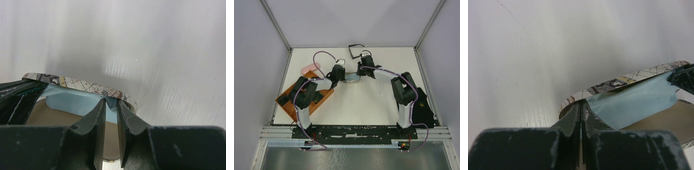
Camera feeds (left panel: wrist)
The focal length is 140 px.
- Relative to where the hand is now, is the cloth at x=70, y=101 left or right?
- Left.
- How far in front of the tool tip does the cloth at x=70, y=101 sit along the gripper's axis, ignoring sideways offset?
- About 2.5 cm.
